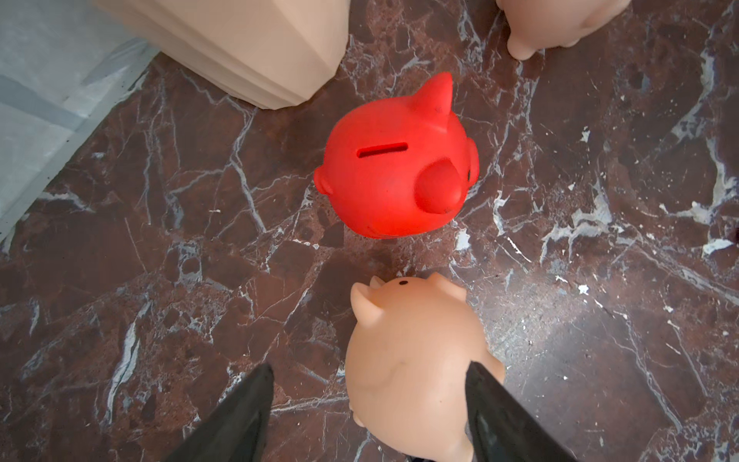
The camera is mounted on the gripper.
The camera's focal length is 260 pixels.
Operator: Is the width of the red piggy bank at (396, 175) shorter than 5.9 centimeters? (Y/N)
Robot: N
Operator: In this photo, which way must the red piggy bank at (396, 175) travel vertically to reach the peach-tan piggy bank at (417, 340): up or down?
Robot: down
